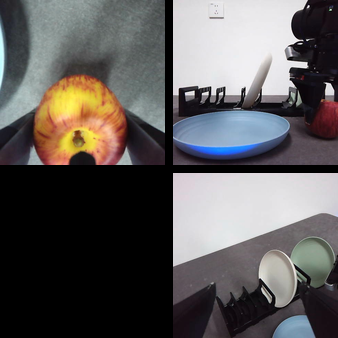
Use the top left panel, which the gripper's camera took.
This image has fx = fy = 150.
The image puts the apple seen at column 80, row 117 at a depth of 8.8 cm.
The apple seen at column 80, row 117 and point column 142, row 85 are 9.4 cm apart.
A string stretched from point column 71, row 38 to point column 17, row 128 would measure 9.2 cm.
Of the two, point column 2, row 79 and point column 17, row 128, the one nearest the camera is point column 17, row 128.
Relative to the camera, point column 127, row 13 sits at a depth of 14.2 cm.
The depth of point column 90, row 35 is 14.7 cm.
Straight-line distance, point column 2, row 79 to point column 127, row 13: 12.5 cm.
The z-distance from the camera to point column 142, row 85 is 15.8 cm.
